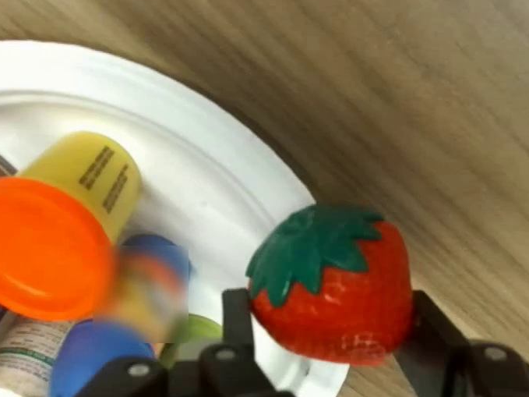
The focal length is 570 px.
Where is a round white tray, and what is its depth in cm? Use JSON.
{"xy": [3, 93], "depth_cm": 19.4}
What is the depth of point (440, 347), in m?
0.135
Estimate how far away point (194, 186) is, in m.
0.214
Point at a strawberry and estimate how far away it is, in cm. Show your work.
Pixel: (329, 267)
Endpoints: (249, 284), (410, 284)
Size in the image = 410 - 249 = 161 px
Real size ≈ 4.5 cm
Depth = focal length × real size / size in the image = 570 × 4.5 / 161 = 15.9 cm
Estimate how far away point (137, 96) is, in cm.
18.0
